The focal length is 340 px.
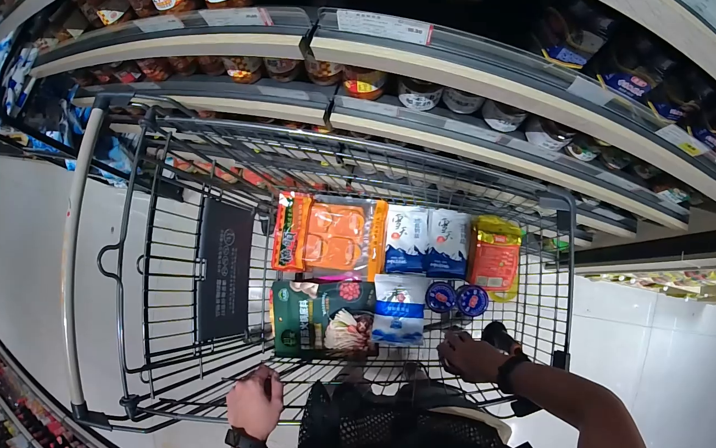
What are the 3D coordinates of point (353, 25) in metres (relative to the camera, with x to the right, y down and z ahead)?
(-0.017, -0.226, 0.338)

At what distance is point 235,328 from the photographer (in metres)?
0.63

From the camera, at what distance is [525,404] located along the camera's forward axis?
425mm

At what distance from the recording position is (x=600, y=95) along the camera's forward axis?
0.31 meters

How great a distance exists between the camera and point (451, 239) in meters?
0.76

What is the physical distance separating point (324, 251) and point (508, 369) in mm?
500

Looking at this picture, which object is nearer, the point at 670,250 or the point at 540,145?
the point at 540,145

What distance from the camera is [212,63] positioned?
53.8 centimetres

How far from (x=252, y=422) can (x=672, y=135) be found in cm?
69.5

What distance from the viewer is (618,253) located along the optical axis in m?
0.79

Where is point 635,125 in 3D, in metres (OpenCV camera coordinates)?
(0.348, -0.142, 0.315)

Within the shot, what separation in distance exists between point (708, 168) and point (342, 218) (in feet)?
2.46

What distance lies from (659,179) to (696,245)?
0.670 feet

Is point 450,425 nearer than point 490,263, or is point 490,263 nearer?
point 450,425

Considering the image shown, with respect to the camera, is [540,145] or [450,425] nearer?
[450,425]

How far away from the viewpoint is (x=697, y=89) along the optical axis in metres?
0.22

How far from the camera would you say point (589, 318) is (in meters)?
1.09

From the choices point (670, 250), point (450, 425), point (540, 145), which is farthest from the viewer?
point (670, 250)

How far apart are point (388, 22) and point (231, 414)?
53.6 cm

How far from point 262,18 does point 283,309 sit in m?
0.60

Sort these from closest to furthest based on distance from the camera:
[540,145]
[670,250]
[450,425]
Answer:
[450,425], [540,145], [670,250]

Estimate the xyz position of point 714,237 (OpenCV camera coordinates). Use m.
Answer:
(0.732, 0.005, 0.405)

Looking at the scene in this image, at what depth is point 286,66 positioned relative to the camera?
515 millimetres
